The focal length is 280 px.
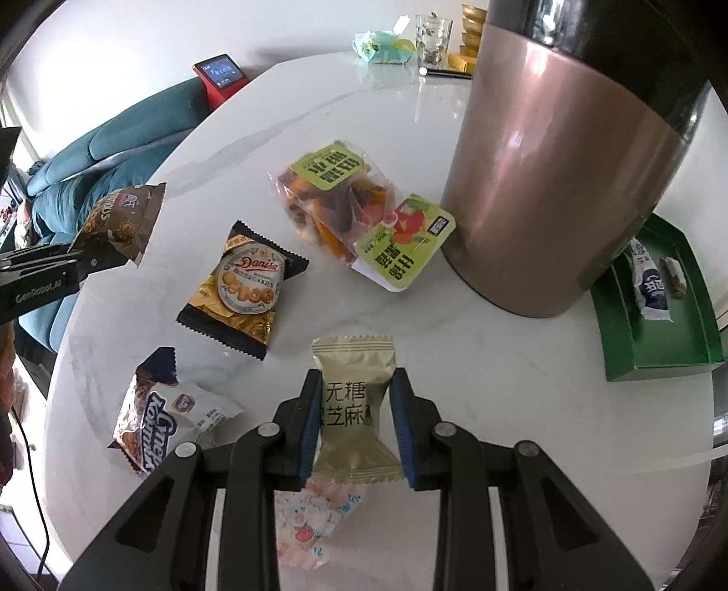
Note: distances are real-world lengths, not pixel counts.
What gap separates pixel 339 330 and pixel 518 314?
0.419ft

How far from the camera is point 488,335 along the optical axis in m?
0.172

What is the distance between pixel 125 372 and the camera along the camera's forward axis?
0.165 meters

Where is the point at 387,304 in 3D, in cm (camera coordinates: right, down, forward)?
(2.1, 0.1, 18.6)

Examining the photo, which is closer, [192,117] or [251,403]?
[251,403]

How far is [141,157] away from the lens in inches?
26.95

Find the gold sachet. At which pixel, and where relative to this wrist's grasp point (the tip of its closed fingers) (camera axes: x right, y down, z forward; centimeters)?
[355,409], offset (-0.1, 0.7, -2.0)

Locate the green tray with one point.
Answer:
(659, 364)

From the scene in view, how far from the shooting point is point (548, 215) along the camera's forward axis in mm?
110

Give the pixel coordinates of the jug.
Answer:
(568, 159)

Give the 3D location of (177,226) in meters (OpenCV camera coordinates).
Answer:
(-0.181, -0.079, 0.234)

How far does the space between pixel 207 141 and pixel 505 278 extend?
0.417 metres

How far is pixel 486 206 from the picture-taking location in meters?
0.138

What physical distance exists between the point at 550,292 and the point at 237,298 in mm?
202

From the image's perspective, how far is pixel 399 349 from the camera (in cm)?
17.1

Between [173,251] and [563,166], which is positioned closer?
[563,166]

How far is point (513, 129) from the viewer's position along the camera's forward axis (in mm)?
95

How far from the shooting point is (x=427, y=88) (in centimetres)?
37.7

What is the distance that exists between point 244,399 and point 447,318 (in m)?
0.142

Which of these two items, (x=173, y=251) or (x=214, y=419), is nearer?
(x=214, y=419)

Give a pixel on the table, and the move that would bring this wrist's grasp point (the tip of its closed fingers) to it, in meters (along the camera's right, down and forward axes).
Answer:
(454, 364), offset (0.061, 0.002, 0.036)
